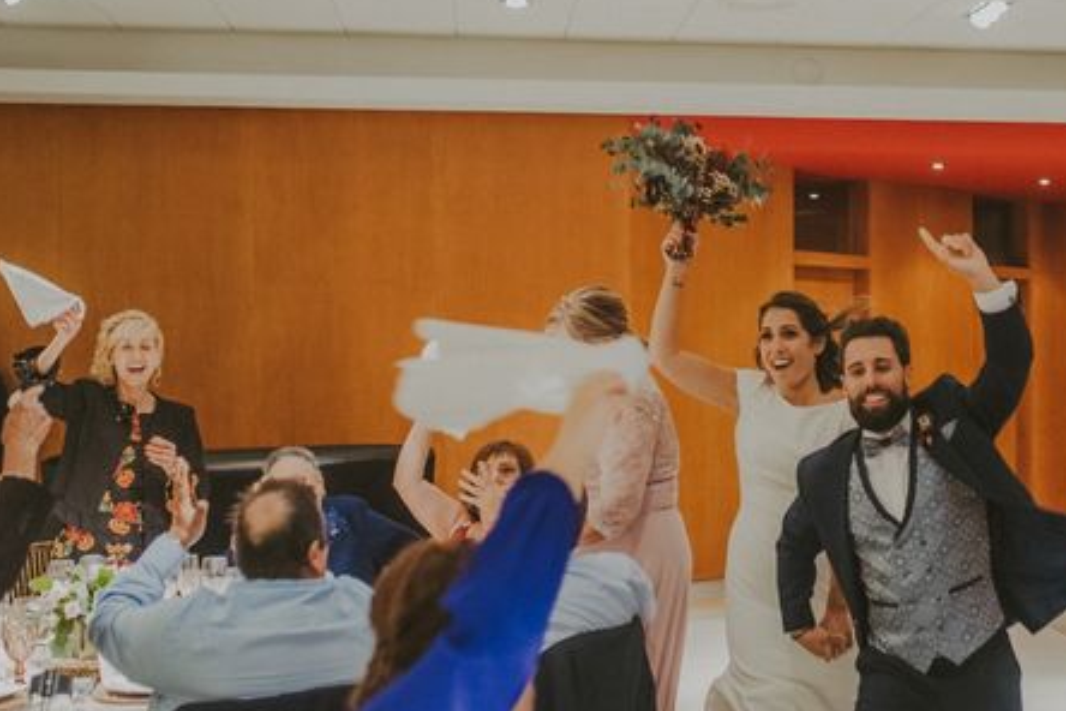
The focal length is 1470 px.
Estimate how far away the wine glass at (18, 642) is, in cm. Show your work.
Edges: (23, 599), (23, 685)
Actual span ≈ 20.1 cm
Span in pixels = 685 - 599 = 86 px
Depth = focal length * actual span / span in pixels = 1470 * 20.1 / 86 = 343.6 cm
